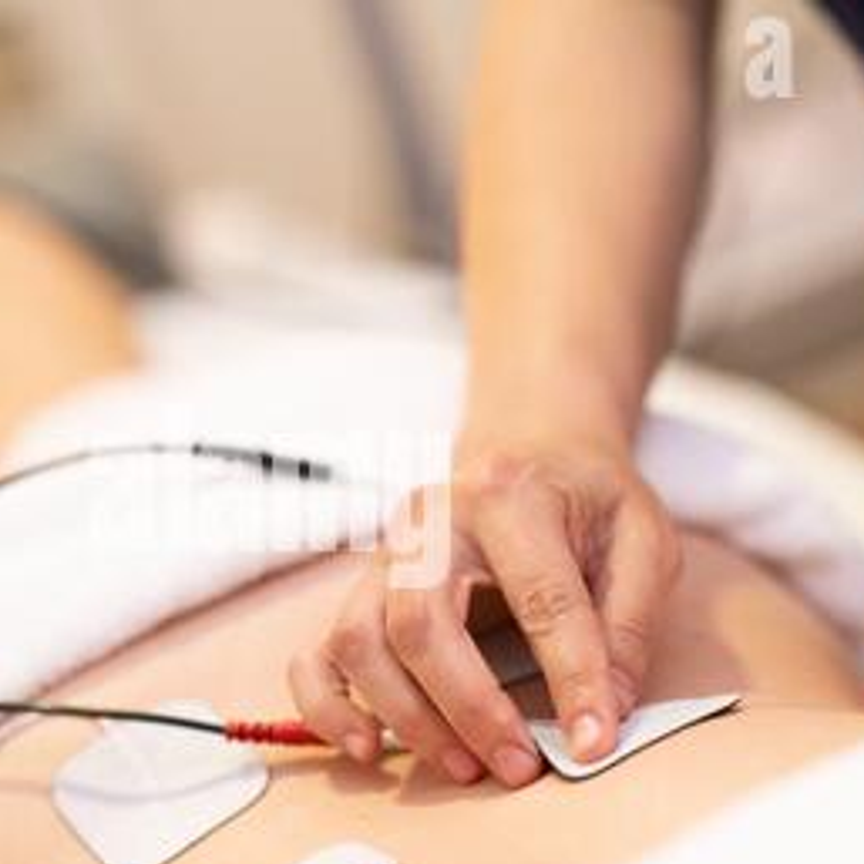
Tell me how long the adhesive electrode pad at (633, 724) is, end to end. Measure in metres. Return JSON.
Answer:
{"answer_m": 0.065}
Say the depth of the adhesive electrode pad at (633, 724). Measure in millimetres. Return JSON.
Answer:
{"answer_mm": 642}
